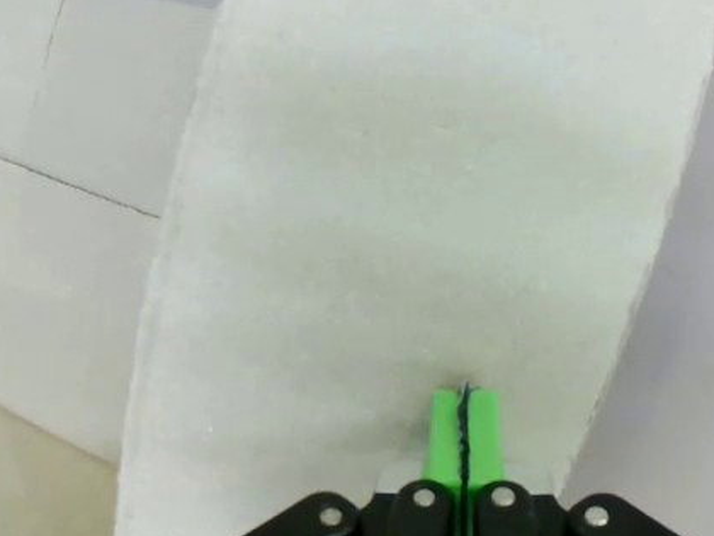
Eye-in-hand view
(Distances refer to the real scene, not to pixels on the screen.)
point 298,5 to point 109,123 straight line: 15.0 cm.
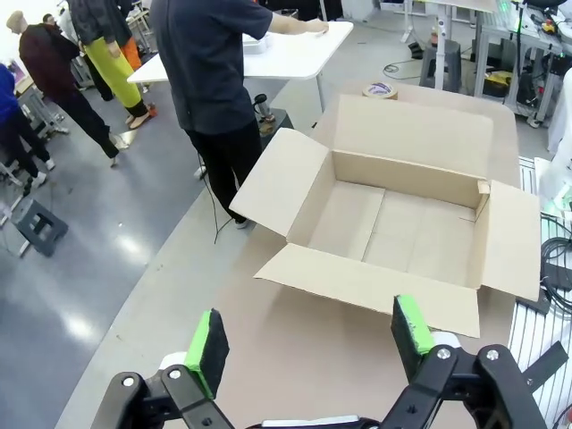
point 5,245 to point 342,326 straight line: 345.6 cm.
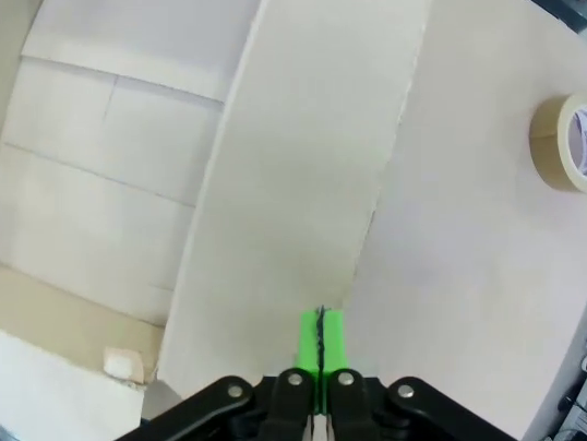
point 547,247 to point 325,326 straight line: 37.8 cm.
